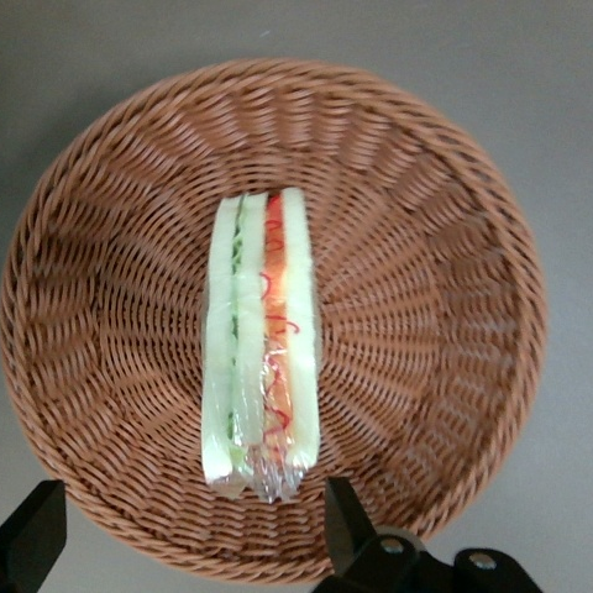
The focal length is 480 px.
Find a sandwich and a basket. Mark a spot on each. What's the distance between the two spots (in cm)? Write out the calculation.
Sandwich: at (263, 332), depth ≈ 22.7 cm
Basket: at (85, 310), depth ≈ 29.2 cm
Gap across the image ≈ 10.9 cm
Depth gap = 29.2 − 22.7 = 6.5 cm
Distance = √(gap across the image² + depth gap²) = √(10.9² + 6.5²) = 12.7 cm
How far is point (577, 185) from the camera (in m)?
0.301
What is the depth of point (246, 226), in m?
0.252
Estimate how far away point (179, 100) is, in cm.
25.0
